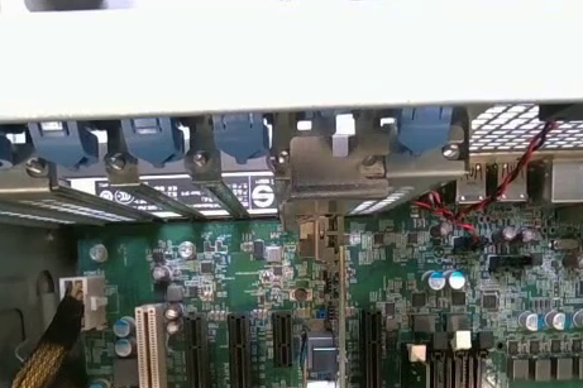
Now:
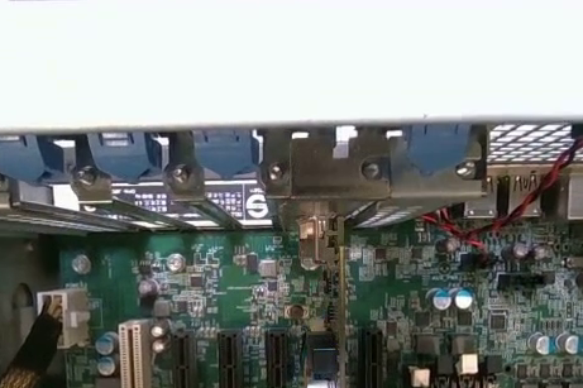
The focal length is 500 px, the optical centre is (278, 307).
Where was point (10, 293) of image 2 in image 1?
[35, 279]
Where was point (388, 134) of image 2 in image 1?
[382, 122]
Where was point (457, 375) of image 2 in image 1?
[452, 351]
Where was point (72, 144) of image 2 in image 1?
[105, 135]
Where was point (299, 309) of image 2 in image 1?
[303, 291]
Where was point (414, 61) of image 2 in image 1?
[399, 55]
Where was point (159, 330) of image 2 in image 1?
[173, 313]
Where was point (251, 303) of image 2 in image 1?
[257, 287]
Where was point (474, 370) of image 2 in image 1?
[468, 346]
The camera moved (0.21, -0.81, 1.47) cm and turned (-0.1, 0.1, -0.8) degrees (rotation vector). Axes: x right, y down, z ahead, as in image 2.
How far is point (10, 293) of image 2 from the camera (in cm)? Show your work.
Same point in image 1: (35, 279)
Lens distortion: small
With the camera's turn undone = (35, 279) rotated by (0.1, -0.1, 0.8) degrees = (34, 275)
Parallax in x = 34 - 10 = 24 px
Pixels from centre = 34 - 278 = -244 px
Depth = (focal length · move right - pixels from centre · move ahead) / parallax = (500 · 0.21 - (-244) · 1.47) / 24 = (105 - (-358.68)) / 24 = 463.68 / 24 = 19.3 cm
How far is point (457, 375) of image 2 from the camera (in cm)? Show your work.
Same point in image 1: (452, 351)
Lens distortion: small
With the camera's turn undone = (452, 351) rotated by (0.1, -0.1, 0.8) degrees = (450, 353)
Parallax in y = 353 - 375 = -22 px
Pixels from centre = 353 - 307 = 46 px
Depth = (focal length · move down - pixels from centre · move ahead) / parallax = (500 · (-0.81) - 46 · 1.47) / (-22) = (-405 - 67.62) / (-22) = -472.62 / (-22) = 21.5 cm
